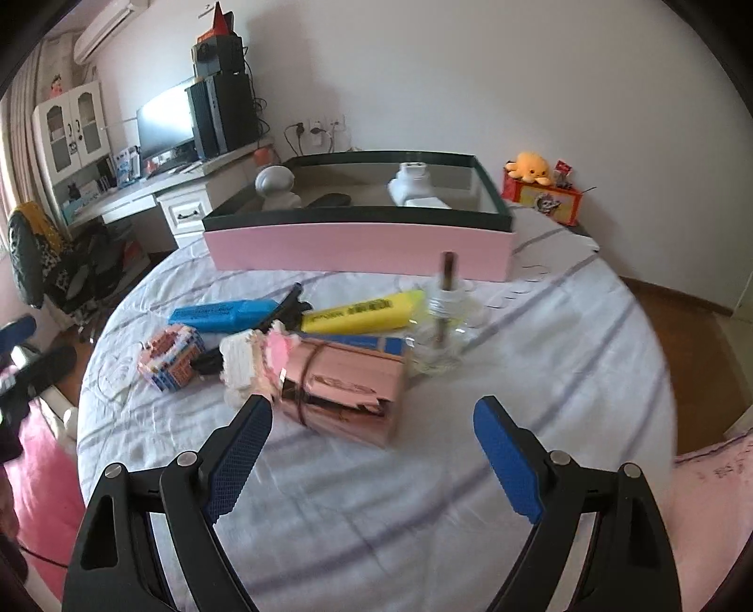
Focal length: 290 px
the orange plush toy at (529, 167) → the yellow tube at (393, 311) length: 111.9 centimetres.
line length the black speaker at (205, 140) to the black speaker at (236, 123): 15.4 centimetres.
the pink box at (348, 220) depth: 21.6 centimetres.
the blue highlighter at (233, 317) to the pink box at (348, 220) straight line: 11.4 centimetres.
